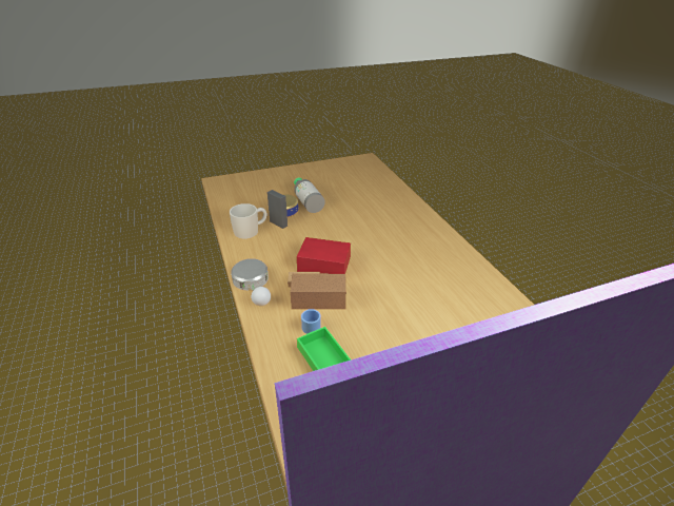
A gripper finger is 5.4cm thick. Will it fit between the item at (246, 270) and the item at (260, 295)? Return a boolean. false
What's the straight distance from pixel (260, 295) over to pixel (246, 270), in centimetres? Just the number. 10.0
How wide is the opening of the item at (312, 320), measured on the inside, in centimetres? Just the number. 3.4
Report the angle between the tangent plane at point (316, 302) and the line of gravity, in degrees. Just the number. 0
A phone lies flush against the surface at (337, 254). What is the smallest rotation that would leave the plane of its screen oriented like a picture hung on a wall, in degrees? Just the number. 90
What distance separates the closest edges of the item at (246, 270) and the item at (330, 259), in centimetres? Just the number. 7.1
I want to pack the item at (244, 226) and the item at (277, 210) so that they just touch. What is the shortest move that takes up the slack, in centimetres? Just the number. 1.4
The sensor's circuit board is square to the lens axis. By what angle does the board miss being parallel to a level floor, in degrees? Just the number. 53
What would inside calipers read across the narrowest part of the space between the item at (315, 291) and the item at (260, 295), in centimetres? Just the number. 4.7
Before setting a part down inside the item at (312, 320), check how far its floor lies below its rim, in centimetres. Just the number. 2.9
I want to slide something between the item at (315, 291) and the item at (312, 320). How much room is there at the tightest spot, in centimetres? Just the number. 3.5
